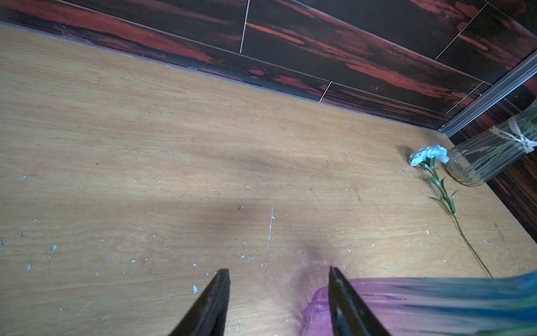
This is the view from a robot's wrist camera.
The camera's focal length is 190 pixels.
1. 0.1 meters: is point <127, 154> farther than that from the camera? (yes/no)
Yes.
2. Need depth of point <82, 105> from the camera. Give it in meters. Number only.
0.255
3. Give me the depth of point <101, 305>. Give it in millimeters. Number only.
157
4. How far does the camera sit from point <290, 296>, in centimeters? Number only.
20.7
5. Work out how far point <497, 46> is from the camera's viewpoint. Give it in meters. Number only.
0.451
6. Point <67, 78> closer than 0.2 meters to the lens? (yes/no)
No.
